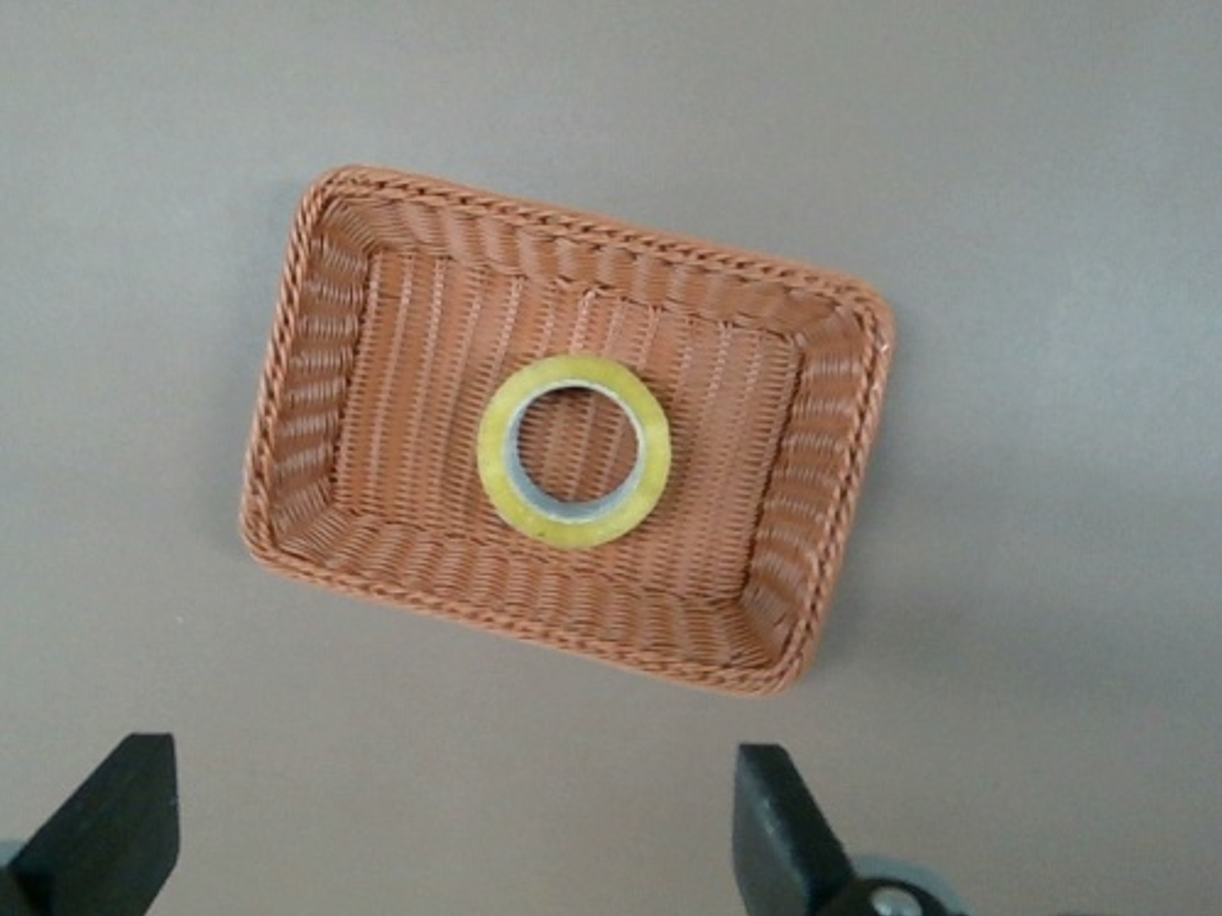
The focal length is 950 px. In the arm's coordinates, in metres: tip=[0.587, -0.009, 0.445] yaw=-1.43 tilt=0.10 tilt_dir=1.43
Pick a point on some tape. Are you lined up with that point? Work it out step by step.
Tape: pixel (593, 522)
Where the gripper would land: (571, 492)
Offset right in the picture ≈ 0.015 m
Offset up in the picture ≈ -0.011 m
Picture right, in the arm's axes = (cos(yaw), sin(yaw)) = (cos(-1.43), sin(-1.43)) = (0.140, -0.990)
Picture up, in the arm's axes = (-sin(yaw), cos(yaw)) = (0.990, 0.140)
Move = offset right · picture right + offset up · picture up = 0.015 · (0.140, -0.990) + (-0.011) · (0.990, 0.140) = (-0.009, -0.016) m
Goal = tip + move = (0.587, -0.009) + (-0.009, -0.016) = (0.578, -0.025) m
Length of the move = √((-0.009)² + (-0.016)²) = 0.018 m
Lined up (within 0.02 m)? 0.018 < 0.02, so yes
